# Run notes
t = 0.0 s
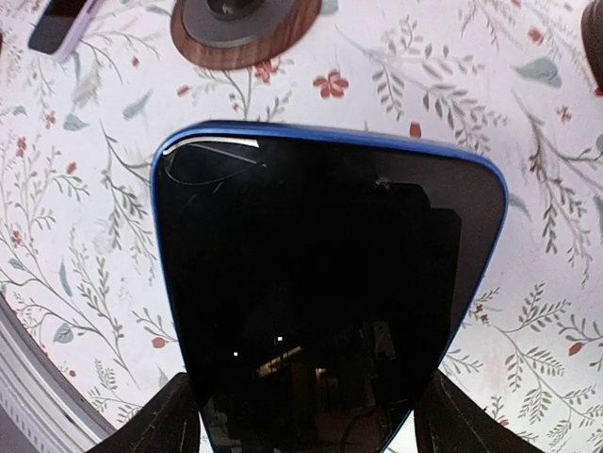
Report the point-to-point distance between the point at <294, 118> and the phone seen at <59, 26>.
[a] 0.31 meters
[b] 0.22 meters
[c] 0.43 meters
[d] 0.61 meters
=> [b] 0.22 meters
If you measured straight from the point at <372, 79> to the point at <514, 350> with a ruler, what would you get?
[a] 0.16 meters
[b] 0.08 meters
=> [a] 0.16 meters
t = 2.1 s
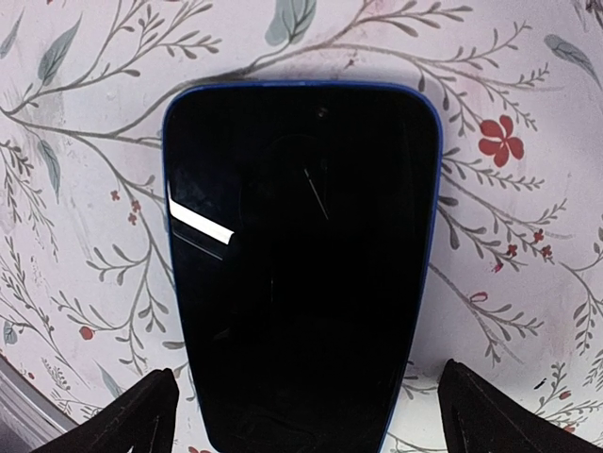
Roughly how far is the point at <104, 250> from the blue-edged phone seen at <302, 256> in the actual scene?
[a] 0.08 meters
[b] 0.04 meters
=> [a] 0.08 meters
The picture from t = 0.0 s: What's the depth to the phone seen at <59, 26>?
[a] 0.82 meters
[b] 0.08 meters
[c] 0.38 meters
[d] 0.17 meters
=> [d] 0.17 meters
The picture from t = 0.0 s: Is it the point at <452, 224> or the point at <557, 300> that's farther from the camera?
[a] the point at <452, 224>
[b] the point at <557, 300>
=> [b] the point at <557, 300>
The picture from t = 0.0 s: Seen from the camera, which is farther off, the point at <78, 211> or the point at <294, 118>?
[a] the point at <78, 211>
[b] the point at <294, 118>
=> [a] the point at <78, 211>
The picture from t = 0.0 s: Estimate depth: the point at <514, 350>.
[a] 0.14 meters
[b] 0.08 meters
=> [a] 0.14 meters
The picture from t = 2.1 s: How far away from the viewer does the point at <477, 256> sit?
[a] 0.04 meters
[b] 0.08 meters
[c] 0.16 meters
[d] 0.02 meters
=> [b] 0.08 meters
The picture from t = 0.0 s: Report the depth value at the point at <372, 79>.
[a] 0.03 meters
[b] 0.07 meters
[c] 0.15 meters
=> [c] 0.15 meters
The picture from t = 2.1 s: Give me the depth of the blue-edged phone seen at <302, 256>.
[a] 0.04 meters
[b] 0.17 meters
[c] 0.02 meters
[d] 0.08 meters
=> [d] 0.08 meters
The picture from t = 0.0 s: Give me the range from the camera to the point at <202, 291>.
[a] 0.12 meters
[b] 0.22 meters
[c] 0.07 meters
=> [c] 0.07 meters
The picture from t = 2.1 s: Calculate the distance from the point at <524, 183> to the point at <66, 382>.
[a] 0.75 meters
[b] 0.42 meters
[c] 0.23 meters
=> [c] 0.23 meters
